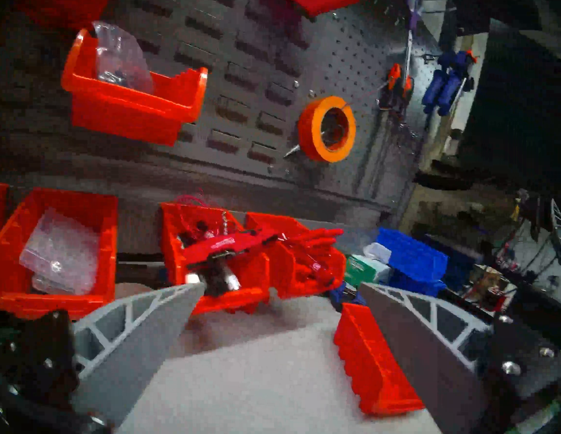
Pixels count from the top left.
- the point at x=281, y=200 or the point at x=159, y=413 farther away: the point at x=281, y=200
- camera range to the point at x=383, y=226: 745 millimetres
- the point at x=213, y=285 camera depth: 235 millimetres
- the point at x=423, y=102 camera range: 526 millimetres
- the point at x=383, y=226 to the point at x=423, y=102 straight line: 379 millimetres
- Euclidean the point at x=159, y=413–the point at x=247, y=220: 284 millimetres
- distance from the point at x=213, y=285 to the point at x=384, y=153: 541 millimetres
